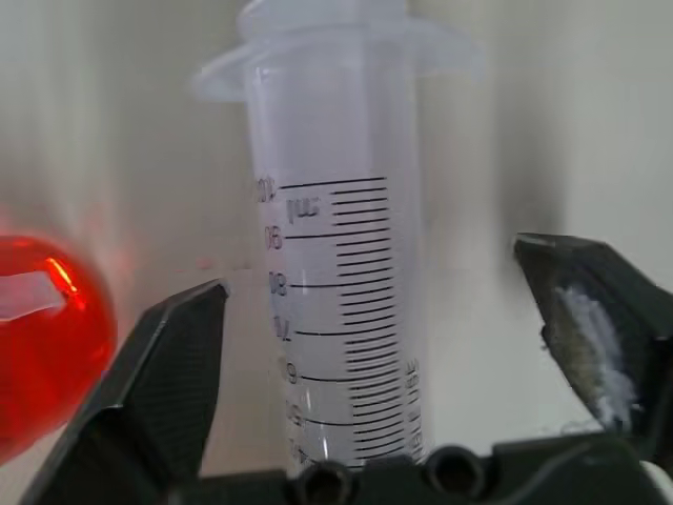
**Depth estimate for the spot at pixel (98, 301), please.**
12.5 centimetres

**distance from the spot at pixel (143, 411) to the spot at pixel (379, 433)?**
4.7 centimetres

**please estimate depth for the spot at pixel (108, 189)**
12.3 centimetres

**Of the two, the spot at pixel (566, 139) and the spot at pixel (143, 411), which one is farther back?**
the spot at pixel (566, 139)

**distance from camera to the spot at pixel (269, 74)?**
8.0 centimetres

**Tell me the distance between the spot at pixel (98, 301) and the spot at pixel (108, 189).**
3.4 centimetres

